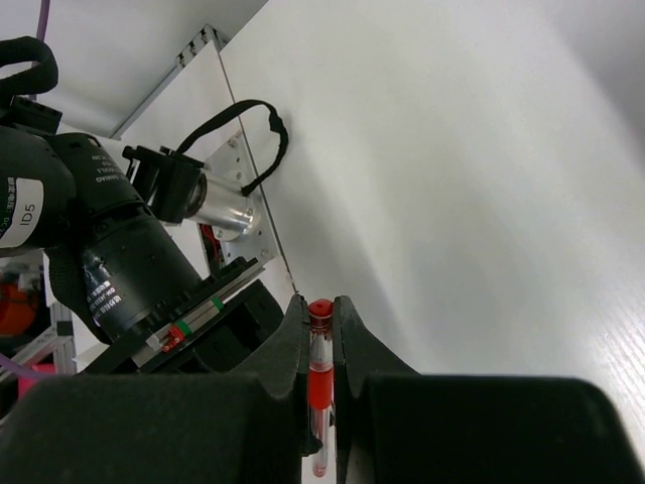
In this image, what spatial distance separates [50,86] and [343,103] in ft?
1.048

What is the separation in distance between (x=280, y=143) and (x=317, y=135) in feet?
0.170

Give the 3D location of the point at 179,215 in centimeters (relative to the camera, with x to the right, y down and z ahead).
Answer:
(-16.5, -3.5, 43.7)

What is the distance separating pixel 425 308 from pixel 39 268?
1150 millimetres

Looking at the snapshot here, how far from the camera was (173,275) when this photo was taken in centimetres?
20.6

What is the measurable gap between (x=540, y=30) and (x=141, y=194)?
418mm

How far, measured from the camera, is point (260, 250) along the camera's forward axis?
19.86 inches

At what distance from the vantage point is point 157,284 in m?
0.199

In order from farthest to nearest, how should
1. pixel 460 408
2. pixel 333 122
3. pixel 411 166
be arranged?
1. pixel 333 122
2. pixel 411 166
3. pixel 460 408

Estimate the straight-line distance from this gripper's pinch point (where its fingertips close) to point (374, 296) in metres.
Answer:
0.274

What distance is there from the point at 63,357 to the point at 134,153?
1.831 ft

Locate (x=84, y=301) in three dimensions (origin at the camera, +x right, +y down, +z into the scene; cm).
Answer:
(-12.3, 2.7, 19.7)

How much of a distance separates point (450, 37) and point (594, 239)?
24.9 cm

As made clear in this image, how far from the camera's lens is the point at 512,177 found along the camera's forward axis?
359 millimetres

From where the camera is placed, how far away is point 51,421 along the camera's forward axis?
0.032 m

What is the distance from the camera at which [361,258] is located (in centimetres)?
43.2

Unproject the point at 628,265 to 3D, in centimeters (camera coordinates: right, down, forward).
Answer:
(23.0, 1.4, 30.2)

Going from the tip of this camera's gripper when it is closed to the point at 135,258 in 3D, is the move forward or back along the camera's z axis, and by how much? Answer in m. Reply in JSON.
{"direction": "forward", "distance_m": 0.050}

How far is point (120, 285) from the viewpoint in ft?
0.635

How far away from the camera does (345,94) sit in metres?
0.478

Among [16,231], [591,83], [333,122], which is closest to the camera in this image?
[16,231]

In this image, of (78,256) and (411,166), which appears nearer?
(78,256)

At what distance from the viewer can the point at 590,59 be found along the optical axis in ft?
1.108

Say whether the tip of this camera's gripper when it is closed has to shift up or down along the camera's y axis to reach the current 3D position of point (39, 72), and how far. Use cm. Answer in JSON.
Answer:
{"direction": "up", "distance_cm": 11.7}

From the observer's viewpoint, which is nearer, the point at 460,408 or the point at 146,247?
the point at 460,408

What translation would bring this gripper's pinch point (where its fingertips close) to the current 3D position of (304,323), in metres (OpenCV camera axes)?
(-0.005, 0.001, -0.030)
